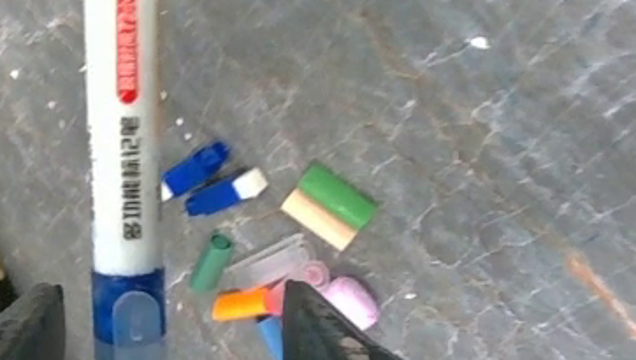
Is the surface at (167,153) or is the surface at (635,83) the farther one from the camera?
the surface at (167,153)

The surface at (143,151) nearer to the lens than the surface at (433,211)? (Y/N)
Y

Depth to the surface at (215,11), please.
30 cm

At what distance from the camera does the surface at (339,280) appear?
31 cm

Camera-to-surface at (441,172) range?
29 cm

